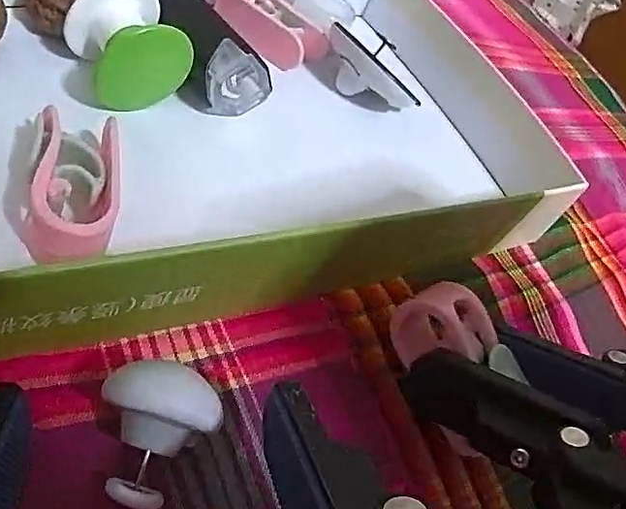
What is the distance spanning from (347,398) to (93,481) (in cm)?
6.9

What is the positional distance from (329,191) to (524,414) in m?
0.099

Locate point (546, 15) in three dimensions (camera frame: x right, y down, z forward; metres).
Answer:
(0.421, -0.391, 0.910)

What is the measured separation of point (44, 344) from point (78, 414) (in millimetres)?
18

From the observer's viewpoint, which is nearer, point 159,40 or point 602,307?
point 159,40

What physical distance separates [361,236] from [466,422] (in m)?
0.053

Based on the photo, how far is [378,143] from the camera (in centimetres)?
22.8

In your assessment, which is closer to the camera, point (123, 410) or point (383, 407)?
point (123, 410)

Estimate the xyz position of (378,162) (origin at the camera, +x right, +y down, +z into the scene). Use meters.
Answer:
(0.025, -0.034, 0.220)

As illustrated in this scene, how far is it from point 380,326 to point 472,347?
0.106 ft

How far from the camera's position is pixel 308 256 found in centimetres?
14.2

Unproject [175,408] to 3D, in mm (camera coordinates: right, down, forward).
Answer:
(-26, 30, 110)

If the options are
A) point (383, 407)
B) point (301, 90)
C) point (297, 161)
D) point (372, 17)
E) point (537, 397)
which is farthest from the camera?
point (372, 17)

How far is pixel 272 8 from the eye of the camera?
233mm

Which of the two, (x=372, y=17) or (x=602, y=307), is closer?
(x=602, y=307)

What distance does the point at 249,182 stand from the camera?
18.5 centimetres

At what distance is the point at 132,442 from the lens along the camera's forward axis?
0.366 feet

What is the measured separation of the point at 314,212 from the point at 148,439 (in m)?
0.098

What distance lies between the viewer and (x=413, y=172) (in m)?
0.226

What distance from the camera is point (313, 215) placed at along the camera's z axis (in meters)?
0.189

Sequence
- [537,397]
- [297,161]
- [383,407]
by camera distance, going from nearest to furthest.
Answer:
[537,397], [383,407], [297,161]

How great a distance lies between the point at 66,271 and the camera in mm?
102

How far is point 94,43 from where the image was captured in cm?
17.7
